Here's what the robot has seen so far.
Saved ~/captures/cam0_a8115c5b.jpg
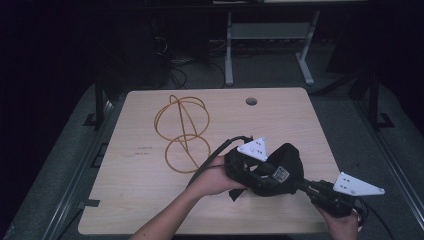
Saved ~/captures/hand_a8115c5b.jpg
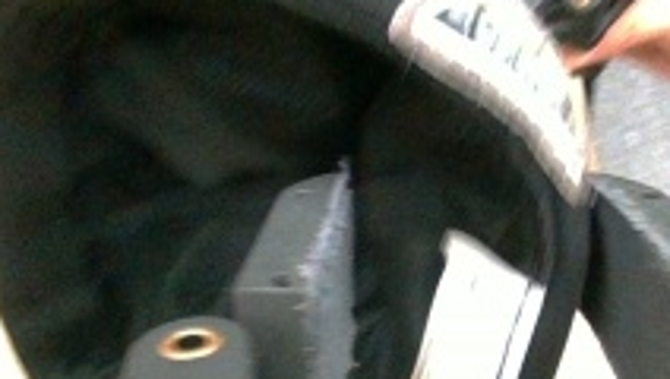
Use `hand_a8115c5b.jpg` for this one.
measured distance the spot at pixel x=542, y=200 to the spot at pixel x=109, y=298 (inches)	5
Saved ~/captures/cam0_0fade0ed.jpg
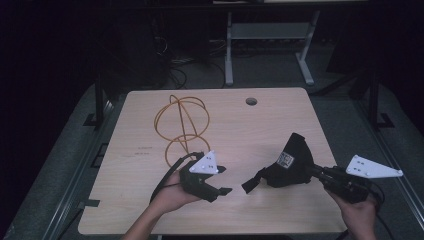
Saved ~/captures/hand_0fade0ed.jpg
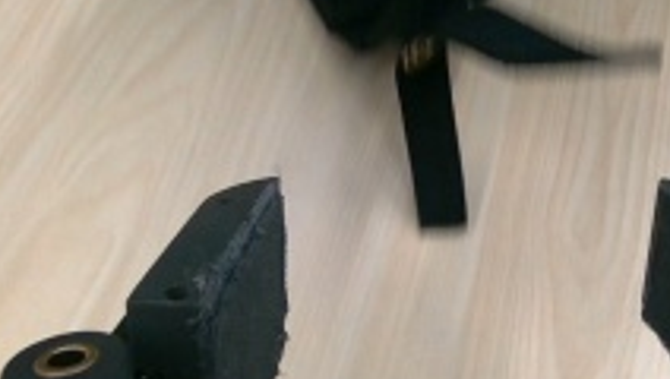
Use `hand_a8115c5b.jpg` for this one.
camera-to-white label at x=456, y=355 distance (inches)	4
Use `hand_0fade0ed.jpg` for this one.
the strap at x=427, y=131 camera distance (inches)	9
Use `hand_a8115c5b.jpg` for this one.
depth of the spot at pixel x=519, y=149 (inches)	3
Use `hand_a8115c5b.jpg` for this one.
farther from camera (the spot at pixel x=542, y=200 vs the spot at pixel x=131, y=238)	spot at pixel x=131, y=238
